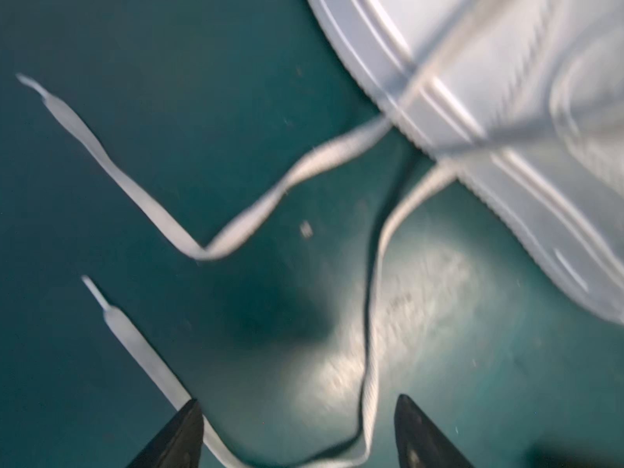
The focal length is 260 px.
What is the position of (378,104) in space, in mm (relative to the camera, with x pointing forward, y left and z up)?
(130, -30, 55)

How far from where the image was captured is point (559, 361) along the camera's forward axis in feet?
0.491

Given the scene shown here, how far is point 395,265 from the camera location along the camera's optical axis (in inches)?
5.44

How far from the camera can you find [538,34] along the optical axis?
0.286 feet

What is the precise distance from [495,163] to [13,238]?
0.218 metres

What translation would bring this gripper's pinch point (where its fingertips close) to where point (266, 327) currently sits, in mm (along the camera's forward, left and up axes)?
(43, 17, 14)

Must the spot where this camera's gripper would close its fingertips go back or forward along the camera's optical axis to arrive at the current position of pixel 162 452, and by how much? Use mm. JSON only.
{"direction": "back", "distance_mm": 26}

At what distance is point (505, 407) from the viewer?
0.483ft

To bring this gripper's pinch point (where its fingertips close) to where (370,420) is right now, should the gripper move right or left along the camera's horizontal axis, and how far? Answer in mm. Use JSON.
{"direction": "right", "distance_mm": 39}

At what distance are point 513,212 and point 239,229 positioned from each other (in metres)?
0.130

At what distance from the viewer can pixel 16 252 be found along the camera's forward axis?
118 millimetres

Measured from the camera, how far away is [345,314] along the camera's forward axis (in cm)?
13.6

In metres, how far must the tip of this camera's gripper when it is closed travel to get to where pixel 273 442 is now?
0.066

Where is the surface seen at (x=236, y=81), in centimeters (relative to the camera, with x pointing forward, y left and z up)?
(12.8, 3.6, 6.6)

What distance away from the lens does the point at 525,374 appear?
148mm

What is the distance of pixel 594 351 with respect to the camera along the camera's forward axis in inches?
5.97

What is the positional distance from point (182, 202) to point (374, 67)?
0.336ft

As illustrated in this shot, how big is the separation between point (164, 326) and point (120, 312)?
0.88 inches

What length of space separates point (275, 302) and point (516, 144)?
115mm

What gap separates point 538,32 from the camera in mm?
87

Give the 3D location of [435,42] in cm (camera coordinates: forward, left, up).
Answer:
(10.0, -4.2, 6.1)

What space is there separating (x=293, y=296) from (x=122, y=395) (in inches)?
3.99
